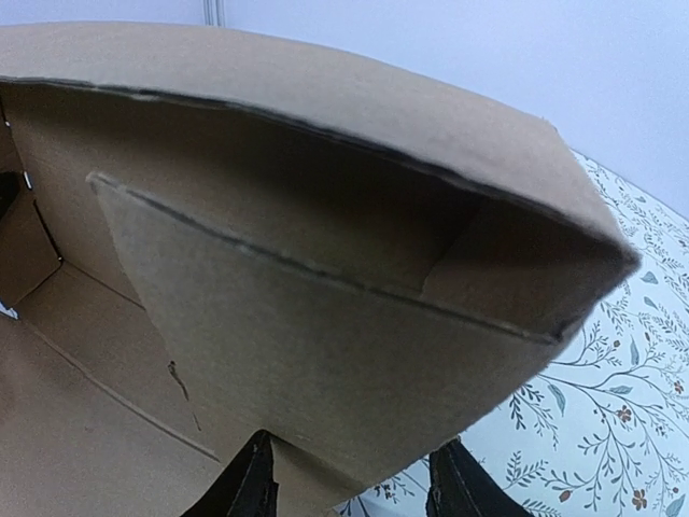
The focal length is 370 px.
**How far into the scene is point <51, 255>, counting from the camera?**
approximately 23.2 centimetres

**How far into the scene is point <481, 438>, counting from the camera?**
approximately 21.9 centimetres

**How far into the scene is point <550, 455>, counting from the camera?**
approximately 21.0 centimetres

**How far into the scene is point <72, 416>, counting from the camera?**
approximately 18.2 centimetres

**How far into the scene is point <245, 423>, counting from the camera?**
approximately 9.8 centimetres

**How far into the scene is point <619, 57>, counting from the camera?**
approximately 34.4 centimetres

